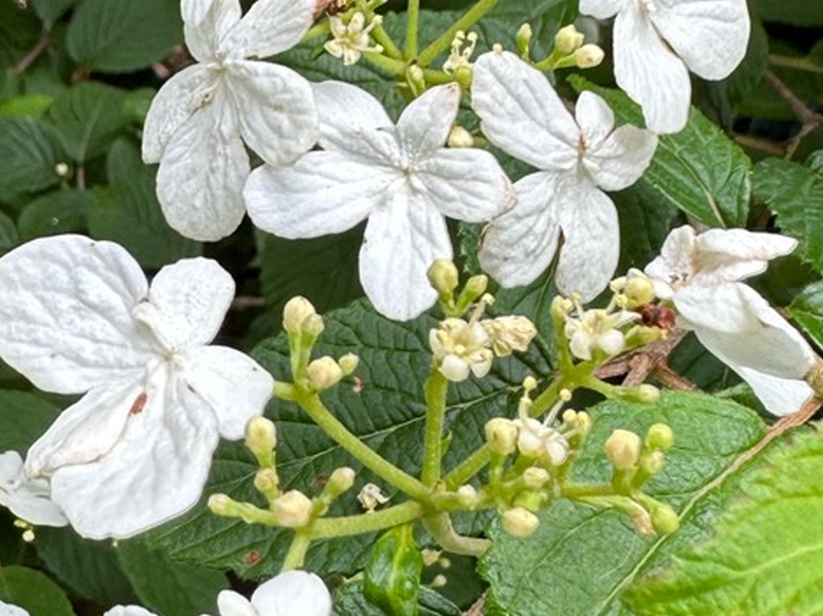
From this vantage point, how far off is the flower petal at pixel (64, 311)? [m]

Roughly 0.24 meters.

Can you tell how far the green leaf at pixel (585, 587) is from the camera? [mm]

Close to 253 millimeters.

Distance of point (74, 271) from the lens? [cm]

About 24 centimeters.

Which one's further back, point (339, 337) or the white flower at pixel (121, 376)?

It would be point (339, 337).

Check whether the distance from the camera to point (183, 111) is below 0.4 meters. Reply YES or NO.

YES

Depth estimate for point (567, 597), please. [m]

Looks like 0.25 meters.

